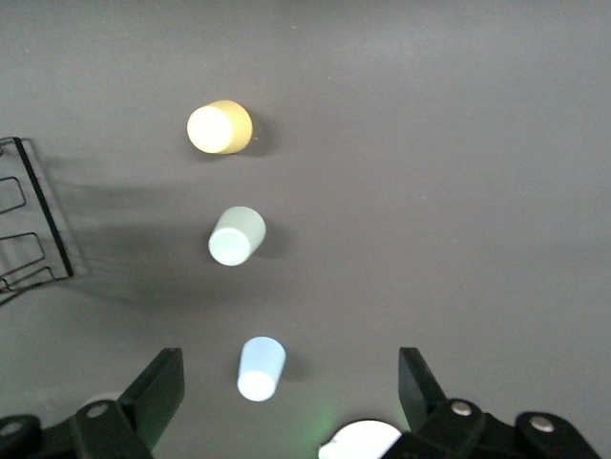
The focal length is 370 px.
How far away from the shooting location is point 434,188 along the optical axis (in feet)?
1.850

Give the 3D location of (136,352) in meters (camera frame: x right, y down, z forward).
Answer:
(-0.312, 0.220, 0.666)

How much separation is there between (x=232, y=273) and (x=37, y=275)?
0.332 meters

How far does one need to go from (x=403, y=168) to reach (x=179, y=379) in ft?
1.557

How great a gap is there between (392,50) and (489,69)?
0.138m

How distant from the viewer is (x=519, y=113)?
527 mm

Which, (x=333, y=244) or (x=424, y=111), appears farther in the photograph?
(x=333, y=244)

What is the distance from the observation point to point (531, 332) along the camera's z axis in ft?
2.099

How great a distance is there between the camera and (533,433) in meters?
0.092

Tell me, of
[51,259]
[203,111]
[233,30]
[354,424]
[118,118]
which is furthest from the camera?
[354,424]

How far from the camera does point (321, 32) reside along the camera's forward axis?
49.9 cm

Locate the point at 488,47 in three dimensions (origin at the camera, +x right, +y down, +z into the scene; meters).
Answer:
(0.247, -0.251, 0.501)

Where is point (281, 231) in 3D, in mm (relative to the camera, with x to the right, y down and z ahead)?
(-43, 2, 590)

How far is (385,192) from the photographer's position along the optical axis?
56.7 centimetres

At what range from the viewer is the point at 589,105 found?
1.714 ft

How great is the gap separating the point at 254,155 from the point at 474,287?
0.418 m

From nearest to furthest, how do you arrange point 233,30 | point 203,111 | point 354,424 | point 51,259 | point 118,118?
point 203,111, point 233,30, point 118,118, point 51,259, point 354,424

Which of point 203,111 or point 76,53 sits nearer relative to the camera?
point 203,111

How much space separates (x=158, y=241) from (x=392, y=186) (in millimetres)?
383

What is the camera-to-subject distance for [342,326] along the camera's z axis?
642mm

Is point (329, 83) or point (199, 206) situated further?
point (199, 206)

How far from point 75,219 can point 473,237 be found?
637mm

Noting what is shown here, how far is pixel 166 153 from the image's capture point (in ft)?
1.819
